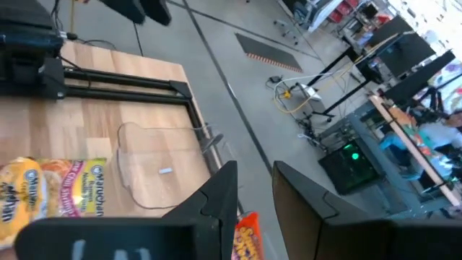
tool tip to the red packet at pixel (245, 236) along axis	27.3 cm.
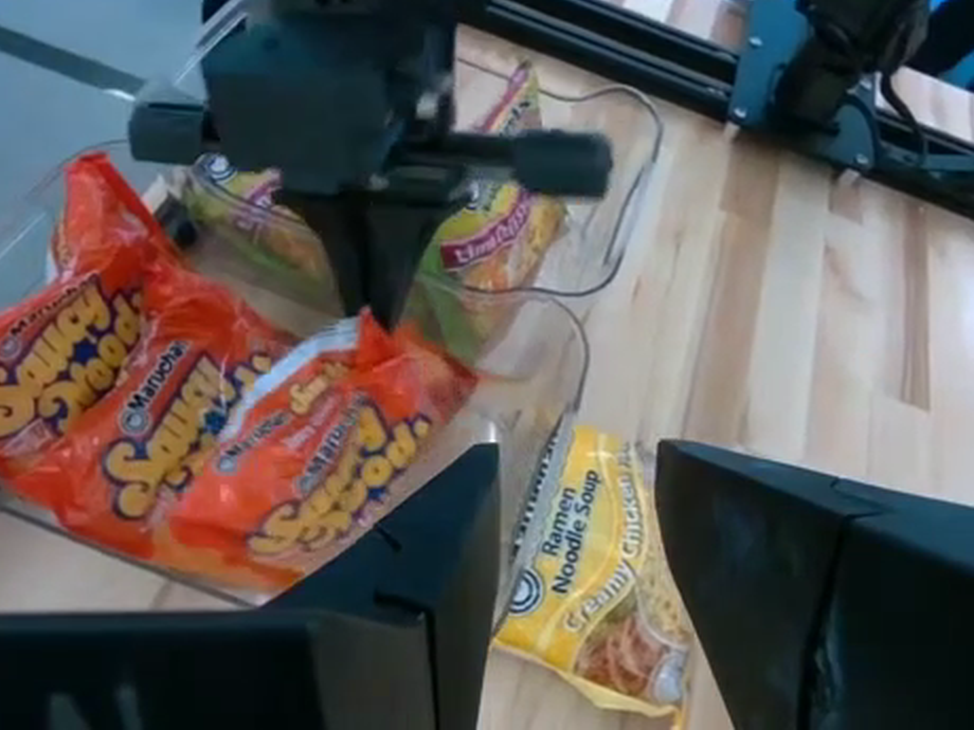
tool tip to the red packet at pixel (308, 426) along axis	15.3 cm.
